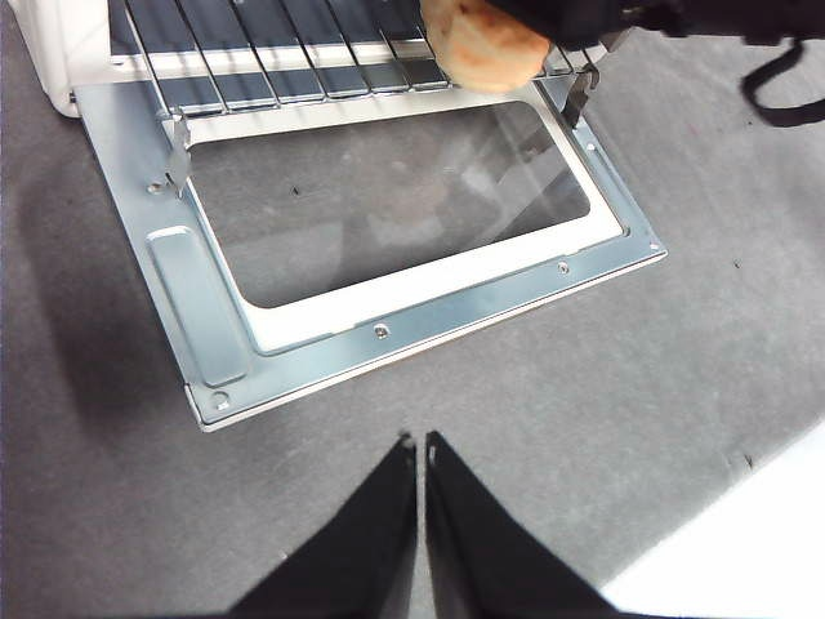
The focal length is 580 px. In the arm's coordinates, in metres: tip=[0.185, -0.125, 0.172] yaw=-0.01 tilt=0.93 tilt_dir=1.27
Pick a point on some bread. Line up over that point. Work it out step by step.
Bread: pixel (487, 52)
Spot straight below the gripper: (299, 535)
Gap right in the picture ≈ 0.048 m
Gap up in the picture ≈ 0.199 m
Picture right, in the arm's axes = (cos(yaw), sin(yaw)) = (cos(-0.01), sin(-0.01)) = (1.000, -0.010)
Picture up, in the arm's axes = (-sin(yaw), cos(yaw)) = (0.010, 1.000)
Move = gap right × picture right + gap up × picture up = 0.048 × (1.000, -0.010) + 0.199 × (0.010, 1.000) = (0.050, 0.199) m
Target = tip + move = (0.185, -0.125) + (0.050, 0.199) = (0.235, 0.074) m
Length of the move = √(0.050² + 0.199²) = 0.205 m
Already lined up (within 0.02 m)? 0.205 ≥ 0.02, so no
